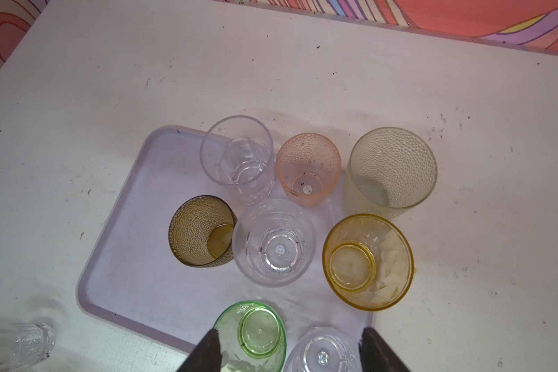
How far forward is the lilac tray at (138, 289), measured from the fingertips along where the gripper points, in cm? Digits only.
17.5
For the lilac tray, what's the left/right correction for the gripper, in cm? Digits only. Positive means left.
19.5
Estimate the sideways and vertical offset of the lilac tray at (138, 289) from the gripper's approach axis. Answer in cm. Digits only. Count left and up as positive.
19.5, -14.4
